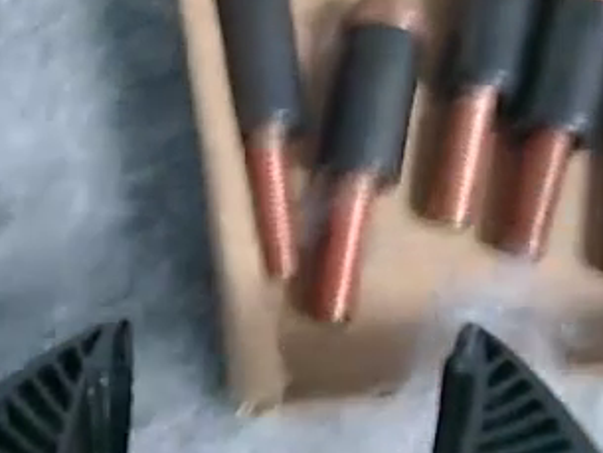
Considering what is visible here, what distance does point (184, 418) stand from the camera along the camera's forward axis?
17.7 cm

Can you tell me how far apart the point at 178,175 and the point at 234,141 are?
1.59 inches

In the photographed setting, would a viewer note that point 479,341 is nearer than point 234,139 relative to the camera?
Yes

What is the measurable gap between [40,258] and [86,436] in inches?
3.02

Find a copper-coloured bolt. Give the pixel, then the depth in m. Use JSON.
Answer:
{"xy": [339, 250], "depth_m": 0.181}

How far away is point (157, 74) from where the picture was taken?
19.7 centimetres

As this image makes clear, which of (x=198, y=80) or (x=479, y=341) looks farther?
(x=198, y=80)

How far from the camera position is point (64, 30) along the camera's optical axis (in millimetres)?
197

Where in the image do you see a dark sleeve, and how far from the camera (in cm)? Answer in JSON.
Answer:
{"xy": [259, 52], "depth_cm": 18.4}

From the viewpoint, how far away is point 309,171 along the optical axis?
0.19m

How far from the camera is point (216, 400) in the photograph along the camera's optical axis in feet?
0.59

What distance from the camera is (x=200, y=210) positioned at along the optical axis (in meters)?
0.19

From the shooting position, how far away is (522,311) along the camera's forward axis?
194mm

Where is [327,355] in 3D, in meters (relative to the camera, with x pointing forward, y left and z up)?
(0.185, -0.005, -0.026)

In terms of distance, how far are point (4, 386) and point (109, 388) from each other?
14 mm

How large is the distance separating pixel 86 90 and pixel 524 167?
0.315 ft

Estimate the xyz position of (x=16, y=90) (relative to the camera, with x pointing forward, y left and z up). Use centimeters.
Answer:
(19.1, 6.3, 3.0)

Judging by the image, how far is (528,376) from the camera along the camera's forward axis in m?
0.12
